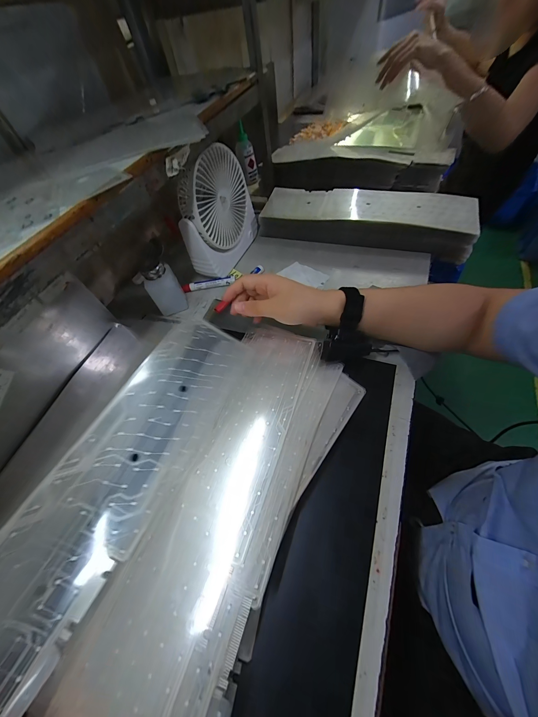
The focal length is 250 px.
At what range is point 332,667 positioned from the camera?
22.7 centimetres

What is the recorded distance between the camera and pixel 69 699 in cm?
20.8

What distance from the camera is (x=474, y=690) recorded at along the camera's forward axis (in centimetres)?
30.3

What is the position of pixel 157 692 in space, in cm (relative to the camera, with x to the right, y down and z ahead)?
(-9.1, 27.4, 20.2)

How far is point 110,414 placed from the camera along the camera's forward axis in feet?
0.945

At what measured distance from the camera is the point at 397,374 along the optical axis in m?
0.364

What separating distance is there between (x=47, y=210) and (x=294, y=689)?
19.80 inches

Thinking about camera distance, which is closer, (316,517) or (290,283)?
(316,517)

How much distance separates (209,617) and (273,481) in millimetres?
124

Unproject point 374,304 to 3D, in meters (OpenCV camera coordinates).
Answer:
(0.138, -0.071, 0.322)

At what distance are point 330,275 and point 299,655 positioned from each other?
21.12 inches

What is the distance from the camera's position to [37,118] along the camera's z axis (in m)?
0.403

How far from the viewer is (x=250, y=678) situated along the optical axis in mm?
228

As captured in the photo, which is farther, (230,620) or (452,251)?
(452,251)

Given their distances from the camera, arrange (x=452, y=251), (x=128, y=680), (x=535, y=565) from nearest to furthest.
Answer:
1. (x=128, y=680)
2. (x=535, y=565)
3. (x=452, y=251)

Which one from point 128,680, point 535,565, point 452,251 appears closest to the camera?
point 128,680

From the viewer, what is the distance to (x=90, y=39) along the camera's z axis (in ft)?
1.457

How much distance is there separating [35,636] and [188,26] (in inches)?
45.36

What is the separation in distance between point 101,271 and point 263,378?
1.584 ft

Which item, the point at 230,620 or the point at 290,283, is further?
the point at 290,283

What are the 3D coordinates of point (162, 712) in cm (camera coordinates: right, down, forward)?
(-8.4, 28.0, 19.5)

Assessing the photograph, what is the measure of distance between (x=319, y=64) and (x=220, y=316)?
4.769ft

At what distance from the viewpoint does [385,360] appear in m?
0.381
